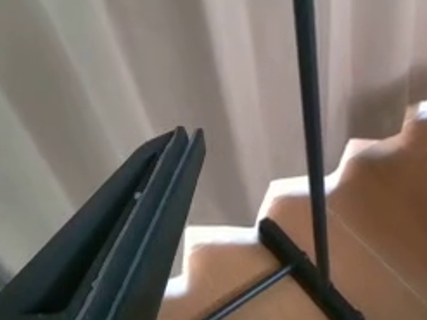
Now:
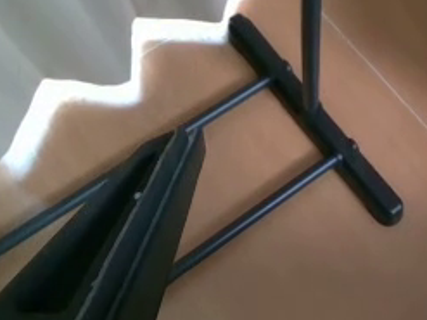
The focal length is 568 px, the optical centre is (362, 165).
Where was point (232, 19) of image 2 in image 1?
[261, 222]
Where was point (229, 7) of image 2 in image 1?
[260, 214]
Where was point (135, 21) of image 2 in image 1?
[187, 229]
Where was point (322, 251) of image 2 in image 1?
out of view
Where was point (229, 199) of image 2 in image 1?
out of view
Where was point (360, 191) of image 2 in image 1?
out of view
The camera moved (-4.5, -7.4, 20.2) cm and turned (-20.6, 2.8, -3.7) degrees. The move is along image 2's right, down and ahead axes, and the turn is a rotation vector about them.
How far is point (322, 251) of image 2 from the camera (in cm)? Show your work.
In image 1: out of view, so can't triangulate
Depth ~ 79.1 cm
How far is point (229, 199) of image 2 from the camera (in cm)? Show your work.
In image 1: out of view, so can't triangulate
Depth ~ 80.8 cm
